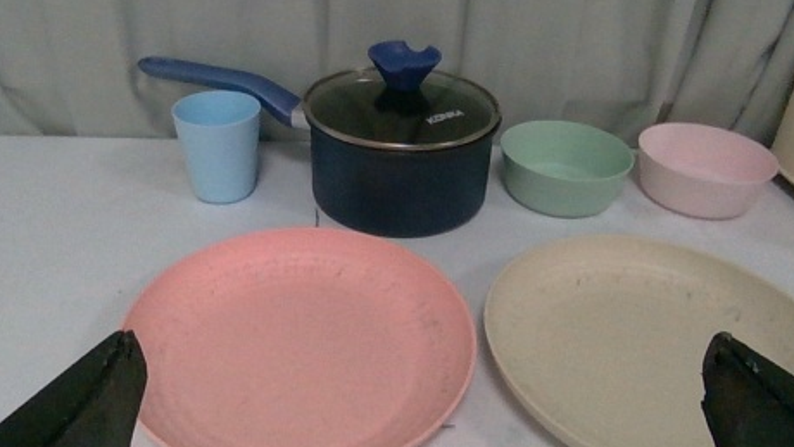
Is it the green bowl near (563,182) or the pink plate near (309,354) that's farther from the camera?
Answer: The green bowl.
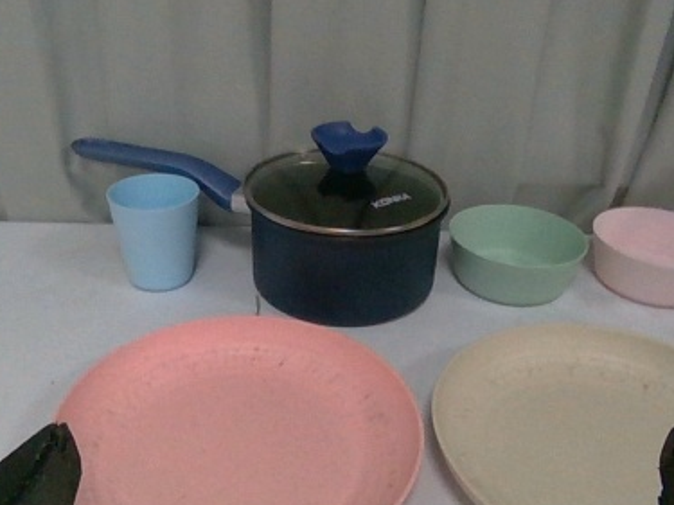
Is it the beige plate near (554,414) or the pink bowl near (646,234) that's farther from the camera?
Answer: The pink bowl.
